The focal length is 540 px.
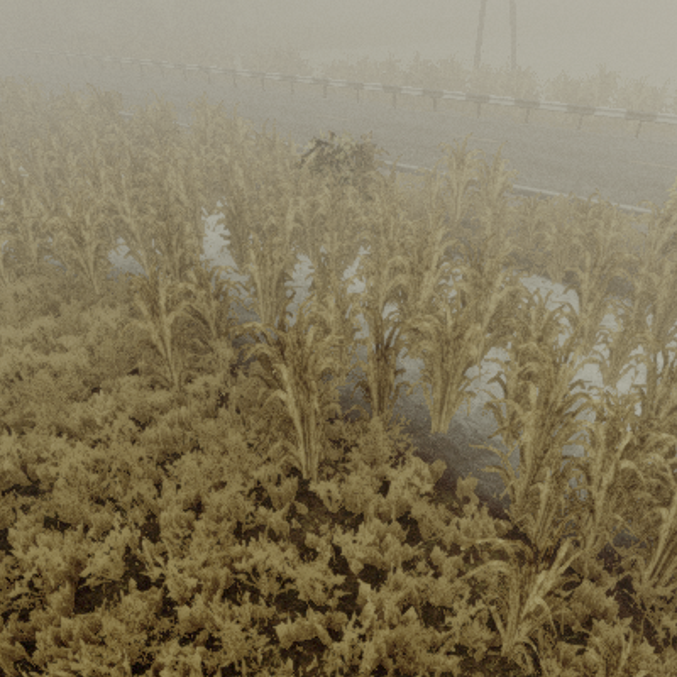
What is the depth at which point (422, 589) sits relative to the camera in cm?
493

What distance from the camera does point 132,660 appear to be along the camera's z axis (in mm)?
4541

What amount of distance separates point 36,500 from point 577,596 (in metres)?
5.72

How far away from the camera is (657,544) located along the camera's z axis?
4.40 meters

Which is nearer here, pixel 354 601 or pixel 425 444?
pixel 354 601

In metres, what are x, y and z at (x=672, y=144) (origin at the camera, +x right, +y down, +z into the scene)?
(10.86, -6.23, 17.48)

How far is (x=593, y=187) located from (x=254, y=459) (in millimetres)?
12010

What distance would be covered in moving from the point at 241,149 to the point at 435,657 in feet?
43.2

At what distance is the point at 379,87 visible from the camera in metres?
23.9

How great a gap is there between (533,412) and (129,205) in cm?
975

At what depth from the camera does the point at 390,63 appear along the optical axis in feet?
82.0

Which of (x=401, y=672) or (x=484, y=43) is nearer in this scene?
(x=401, y=672)

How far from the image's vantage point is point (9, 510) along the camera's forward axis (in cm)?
588

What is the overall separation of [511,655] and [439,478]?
2.09 m

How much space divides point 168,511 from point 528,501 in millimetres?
3748

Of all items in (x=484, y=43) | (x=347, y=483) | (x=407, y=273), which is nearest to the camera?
(x=347, y=483)

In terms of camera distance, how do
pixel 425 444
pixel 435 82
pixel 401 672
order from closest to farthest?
pixel 401 672
pixel 425 444
pixel 435 82

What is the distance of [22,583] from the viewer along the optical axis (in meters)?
5.08

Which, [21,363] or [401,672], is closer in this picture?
[401,672]

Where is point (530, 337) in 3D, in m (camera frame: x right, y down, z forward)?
(2.23, 0.01, 6.16)

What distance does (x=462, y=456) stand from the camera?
21.6 ft

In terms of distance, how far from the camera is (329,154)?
12.1 metres
